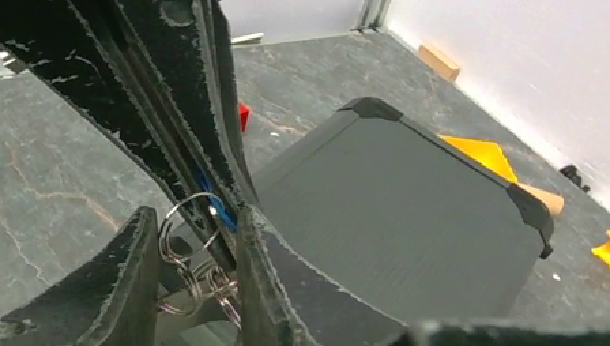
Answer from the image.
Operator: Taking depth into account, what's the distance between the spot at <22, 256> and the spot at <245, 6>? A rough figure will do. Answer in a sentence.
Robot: A straight line from the spot at <22, 256> to the spot at <245, 6> would be 54 centimeters long.
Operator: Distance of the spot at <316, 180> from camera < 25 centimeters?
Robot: No.
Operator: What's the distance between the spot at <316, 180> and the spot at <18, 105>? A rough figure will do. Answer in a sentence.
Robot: The segment joining the spot at <316, 180> and the spot at <18, 105> has a length of 37 centimeters.
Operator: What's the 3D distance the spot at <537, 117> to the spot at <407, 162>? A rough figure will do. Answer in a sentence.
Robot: The spot at <537, 117> and the spot at <407, 162> are 37 centimeters apart.
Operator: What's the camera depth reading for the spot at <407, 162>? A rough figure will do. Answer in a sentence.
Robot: From the lens, the spot at <407, 162> is about 54 centimeters away.
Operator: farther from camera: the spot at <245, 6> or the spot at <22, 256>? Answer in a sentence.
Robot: Of the two, the spot at <245, 6> and the spot at <22, 256>, the farther is the spot at <245, 6>.
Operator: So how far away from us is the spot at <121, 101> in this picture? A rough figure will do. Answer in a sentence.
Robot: Relative to the camera, the spot at <121, 101> sits at a depth of 13 centimeters.
